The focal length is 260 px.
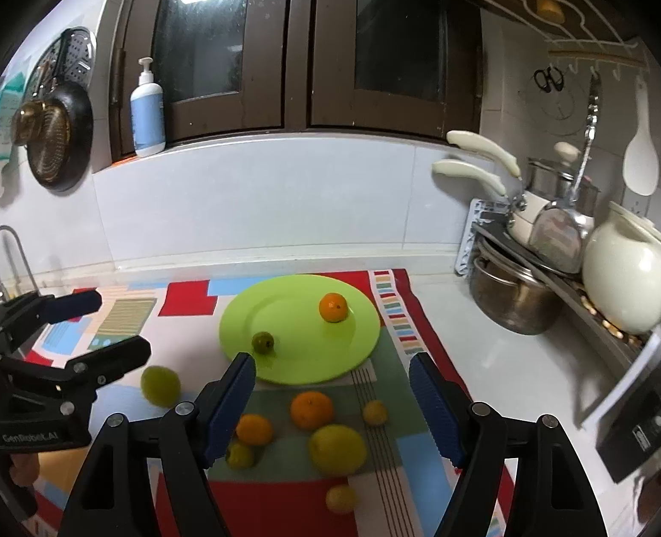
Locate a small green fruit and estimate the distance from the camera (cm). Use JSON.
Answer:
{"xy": [263, 342], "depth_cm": 30.2}

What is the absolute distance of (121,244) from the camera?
15.65 inches

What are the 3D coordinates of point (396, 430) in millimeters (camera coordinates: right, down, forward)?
(69, 167, 229)

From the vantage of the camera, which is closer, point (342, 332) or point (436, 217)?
point (342, 332)

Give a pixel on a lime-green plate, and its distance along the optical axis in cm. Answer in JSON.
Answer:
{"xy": [286, 366], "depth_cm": 29.3}

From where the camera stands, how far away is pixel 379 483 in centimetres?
17.8

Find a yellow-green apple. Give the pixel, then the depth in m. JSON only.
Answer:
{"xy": [337, 449], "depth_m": 0.175}

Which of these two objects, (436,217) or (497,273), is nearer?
(497,273)

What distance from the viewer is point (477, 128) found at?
0.443 metres

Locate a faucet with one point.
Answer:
(27, 263)

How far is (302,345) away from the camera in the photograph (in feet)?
1.087

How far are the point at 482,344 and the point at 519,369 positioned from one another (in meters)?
0.074

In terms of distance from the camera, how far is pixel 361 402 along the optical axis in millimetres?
261

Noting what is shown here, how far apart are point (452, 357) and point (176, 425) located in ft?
1.130

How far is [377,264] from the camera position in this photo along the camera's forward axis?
1.575 feet

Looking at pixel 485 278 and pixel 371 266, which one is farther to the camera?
pixel 371 266

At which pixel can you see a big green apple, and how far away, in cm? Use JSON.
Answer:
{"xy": [160, 385], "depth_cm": 21.6}

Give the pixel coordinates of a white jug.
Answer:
[623,281]

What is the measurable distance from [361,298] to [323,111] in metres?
0.329

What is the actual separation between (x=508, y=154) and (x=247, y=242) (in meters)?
0.459

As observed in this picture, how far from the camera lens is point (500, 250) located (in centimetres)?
37.3

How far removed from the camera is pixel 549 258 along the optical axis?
27.5 centimetres

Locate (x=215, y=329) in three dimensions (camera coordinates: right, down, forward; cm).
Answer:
(-17.0, 8.8, 35.4)
